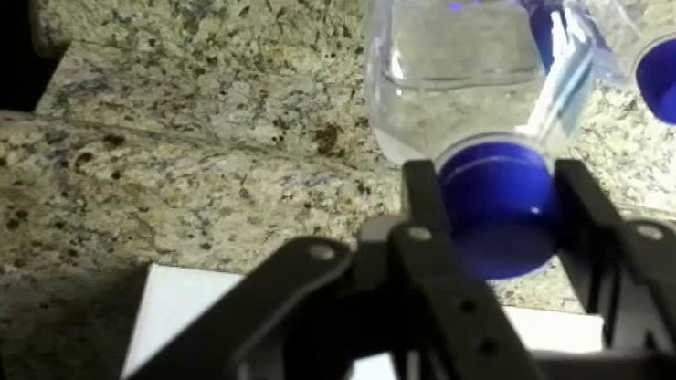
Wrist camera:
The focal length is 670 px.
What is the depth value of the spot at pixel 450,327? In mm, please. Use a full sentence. The estimated depth of the spot at pixel 450,327 from the camera is 94 mm.
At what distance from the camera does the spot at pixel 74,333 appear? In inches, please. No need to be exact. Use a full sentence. In camera coordinates, the spot at pixel 74,333 has a depth of 19 in.
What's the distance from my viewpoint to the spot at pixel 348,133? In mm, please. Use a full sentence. The estimated depth of the spot at pixel 348,133 from the camera is 431 mm.
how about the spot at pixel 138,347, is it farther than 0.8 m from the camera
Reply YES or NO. NO.
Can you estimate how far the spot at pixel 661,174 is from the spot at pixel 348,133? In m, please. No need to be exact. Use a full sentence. The actual distance between the spot at pixel 348,133 and the spot at pixel 661,174 is close to 0.23 m.
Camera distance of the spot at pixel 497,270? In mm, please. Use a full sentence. The distance between the lens and the spot at pixel 497,270 is 159 mm.
